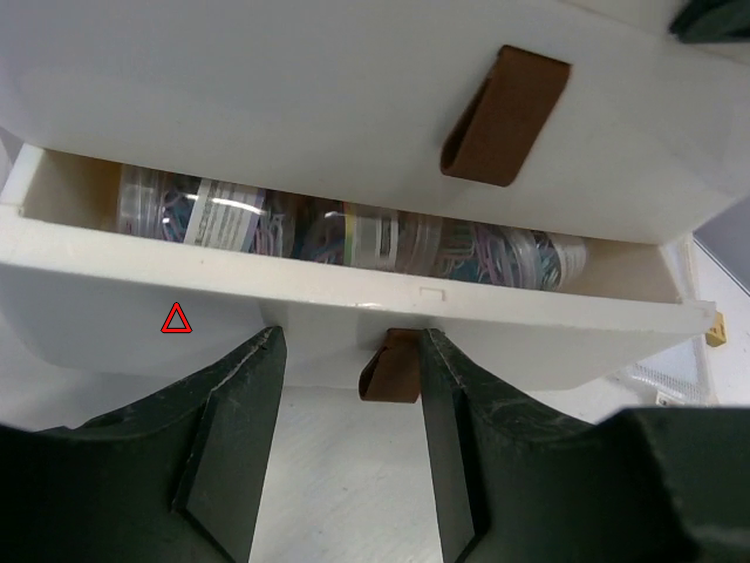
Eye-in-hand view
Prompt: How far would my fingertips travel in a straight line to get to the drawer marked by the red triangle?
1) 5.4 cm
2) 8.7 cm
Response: 1

